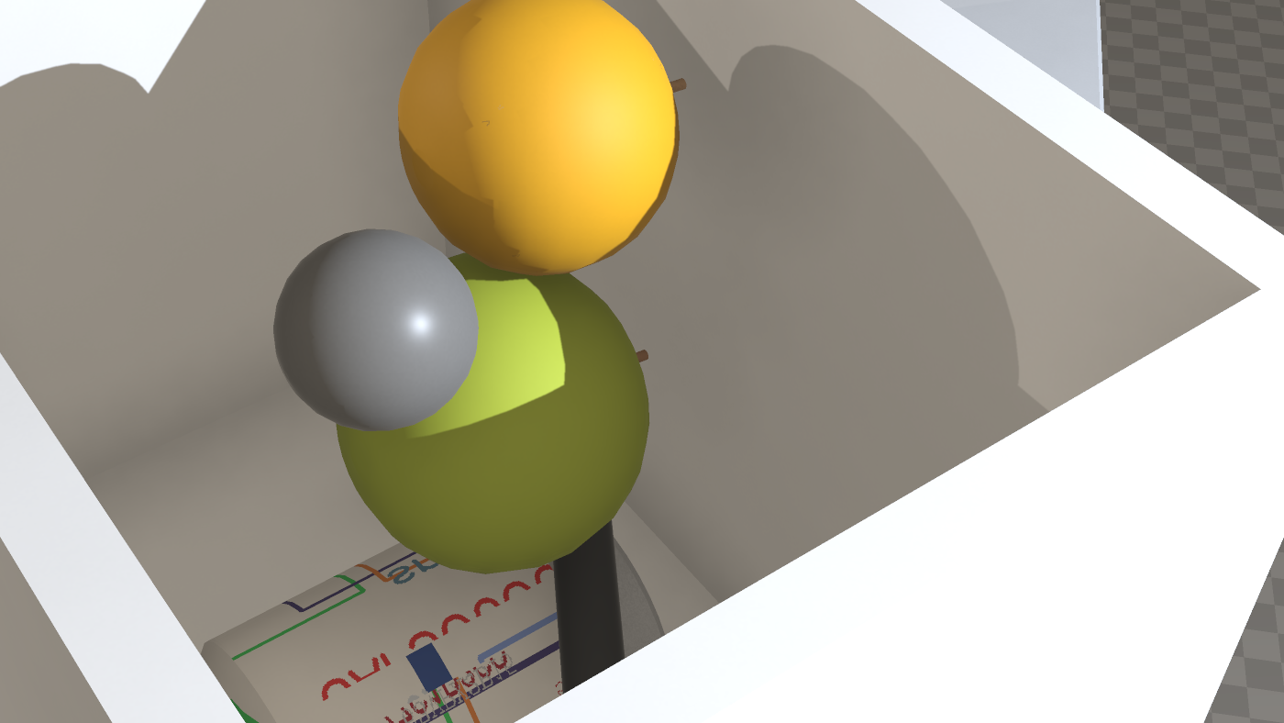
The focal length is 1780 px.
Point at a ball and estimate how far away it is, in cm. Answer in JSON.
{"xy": [375, 329], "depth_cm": 33.2}
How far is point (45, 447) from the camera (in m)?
0.259
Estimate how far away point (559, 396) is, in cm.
36.9
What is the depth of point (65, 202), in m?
0.476
